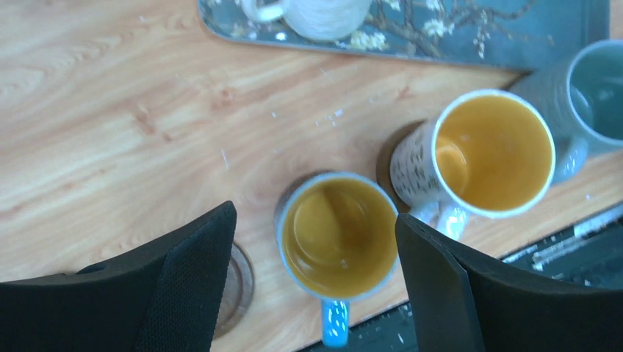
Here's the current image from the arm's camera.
**Question:** Check whether the blue-handled mug at (338,238) sits less than 100 millimetres away from the jaw tips. Answer yes or no.
**Answer:** No.

**Question:** Estimate how far the patterned yellow-lined mug at (492,150) sits to the left or right of the gripper tips. In mm, please. Answer in a sentence.
**Answer:** The arm's lateral step to align the jaws with the patterned yellow-lined mug at (492,150) is 151 millimetres to the right.

**Question:** How far past the fingertips, in the pointing direction, is the patterned yellow-lined mug at (492,150) (mm)? Answer in a sentence.
**Answer:** In the pointing direction, the distance still to close between the jaws and the patterned yellow-lined mug at (492,150) is 116 millimetres.

